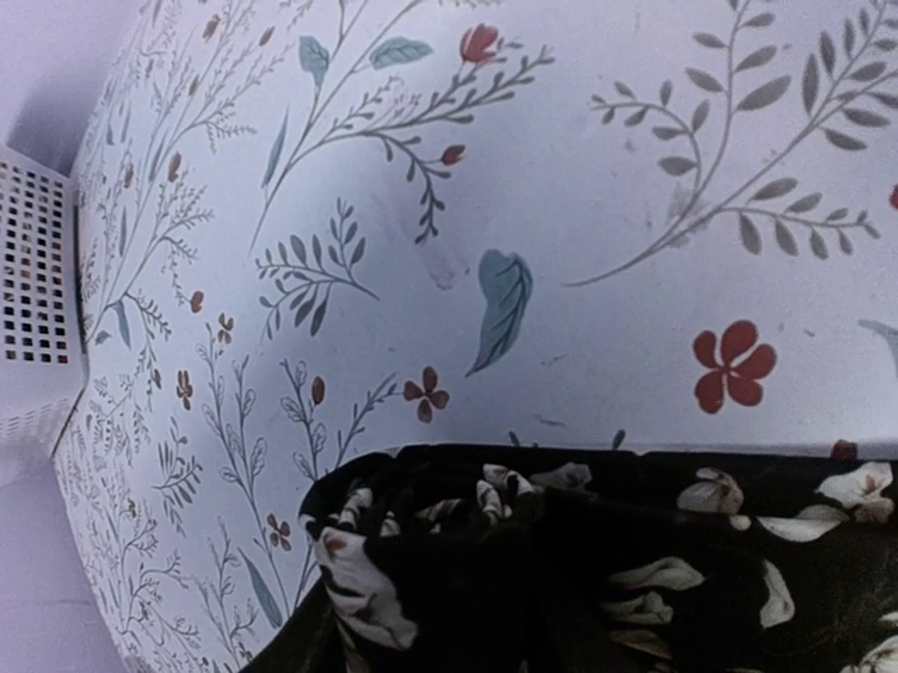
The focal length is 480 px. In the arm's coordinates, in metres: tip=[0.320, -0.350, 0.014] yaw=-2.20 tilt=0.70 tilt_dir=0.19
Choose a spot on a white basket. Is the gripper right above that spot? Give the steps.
White basket: pixel (42, 354)
Where the gripper would land: (477, 548)
Offset right in the picture ~ -0.307 m
Offset up in the picture ~ 0.038 m
Picture right, in the arm's axes = (cos(yaw), sin(yaw)) = (cos(-2.20), sin(-2.20)) = (-0.589, -0.808)
Picture up, in the arm's axes = (-sin(yaw), cos(yaw)) = (0.808, -0.589)
Move = offset right * picture right + offset up * picture up = -0.307 * (-0.589, -0.808) + 0.038 * (0.808, -0.589) = (0.212, 0.226) m
Target = tip + move = (0.320, -0.350) + (0.212, 0.226) = (0.532, -0.124) m
Distance to move = sqrt(0.212**2 + 0.226**2) = 0.310 m
Lined up (within 0.02 m)? 0.310 >= 0.02, so no
